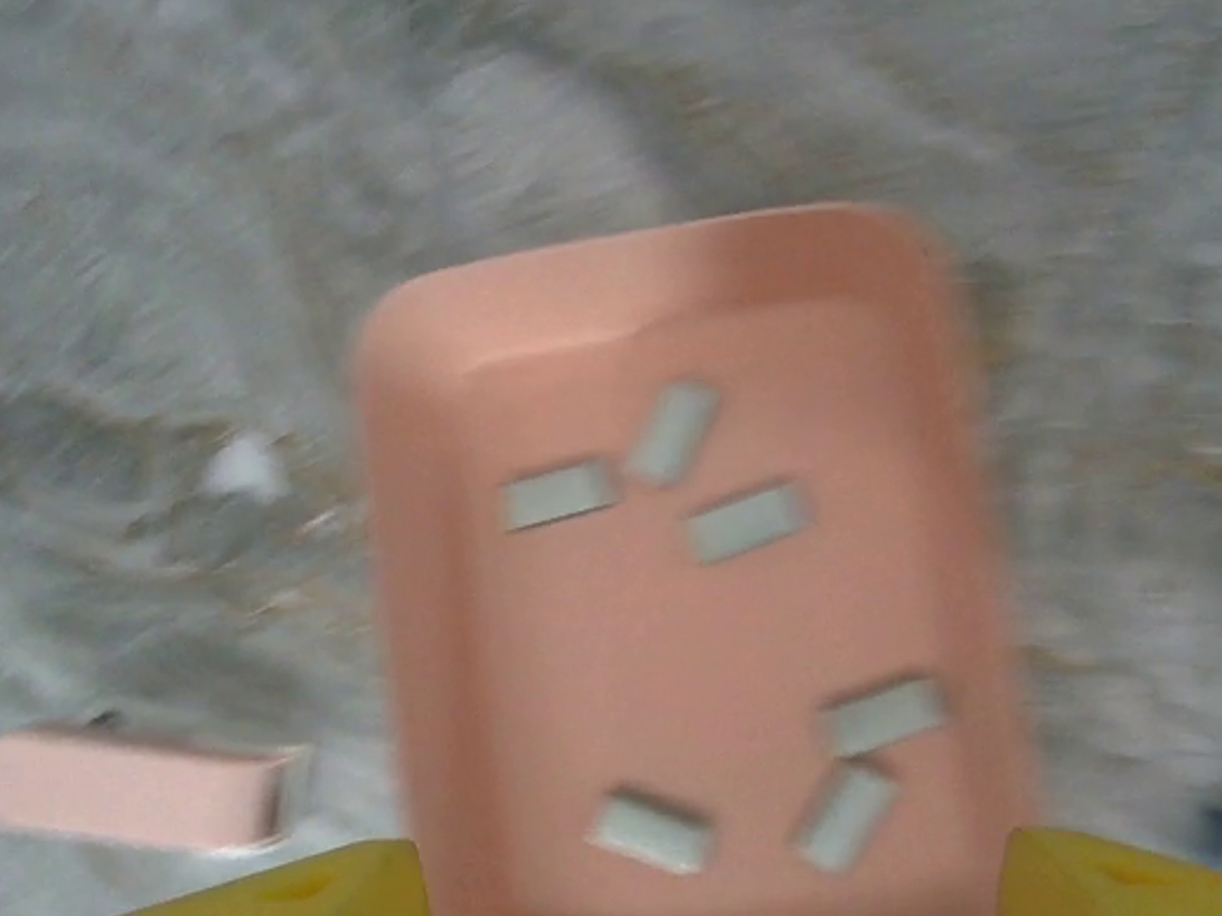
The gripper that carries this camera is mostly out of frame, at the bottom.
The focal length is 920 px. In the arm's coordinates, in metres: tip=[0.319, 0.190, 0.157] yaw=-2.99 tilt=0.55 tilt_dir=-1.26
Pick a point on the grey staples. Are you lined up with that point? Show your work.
Grey staples: at (749, 523)
Spot straight below the gripper: (767, 727)
Error right in the picture ≈ -0.002 m
Error up in the picture ≈ 0.051 m
Picture right, in the arm's axes = (cos(yaw), sin(yaw)) = (cos(-2.99), sin(-2.99)) = (-0.989, -0.151)
Picture up, in the arm's axes = (-sin(yaw), cos(yaw)) = (0.151, -0.989)
Move = error right × picture right + error up × picture up = -0.002 × (-0.989, -0.151) + 0.051 × (0.151, -0.989) = (0.010, -0.050) m
Target = tip + move = (0.319, 0.190) + (0.010, -0.050) = (0.329, 0.140) m
Length of the move = √(0.010² + (-0.050)²) = 0.051 m
Lined up (within 0.02 m)? 0.051 ≥ 0.02, so no
